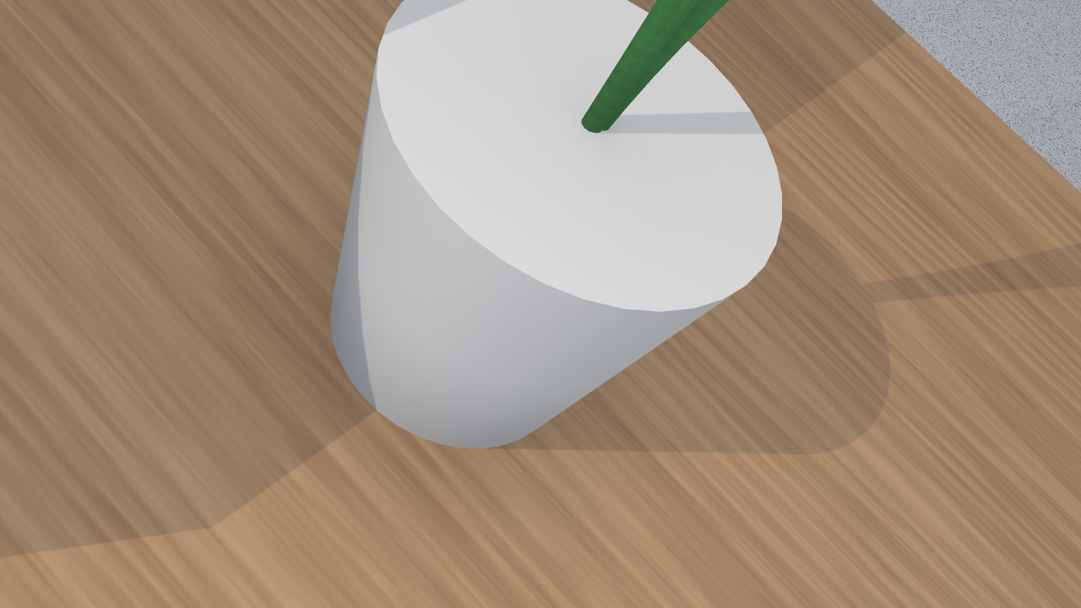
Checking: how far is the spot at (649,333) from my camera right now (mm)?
223 mm
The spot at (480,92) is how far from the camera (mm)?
224 mm
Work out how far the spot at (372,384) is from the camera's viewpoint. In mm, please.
262 mm
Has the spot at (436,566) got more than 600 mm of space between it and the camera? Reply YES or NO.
NO
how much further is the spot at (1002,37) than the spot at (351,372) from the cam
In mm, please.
2177 mm
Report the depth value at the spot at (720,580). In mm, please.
281 mm
